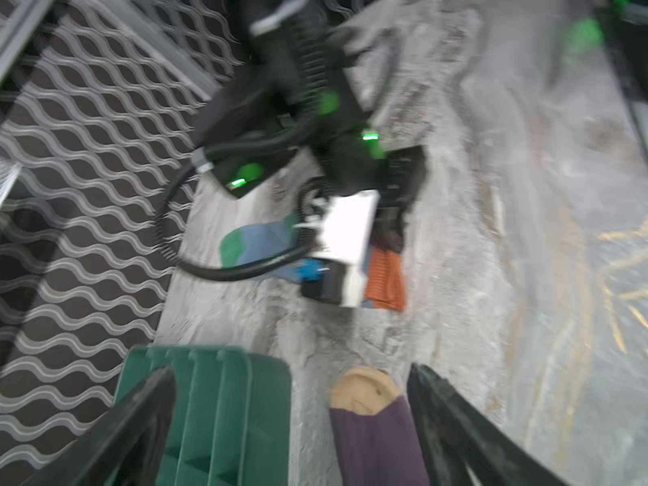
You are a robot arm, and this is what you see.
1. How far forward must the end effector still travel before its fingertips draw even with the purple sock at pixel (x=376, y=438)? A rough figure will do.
8 centimeters along the approach axis.
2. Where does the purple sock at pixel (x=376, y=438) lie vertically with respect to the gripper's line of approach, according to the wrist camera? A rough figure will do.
19 centimeters down.
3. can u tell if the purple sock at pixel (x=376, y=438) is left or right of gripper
My answer: right.
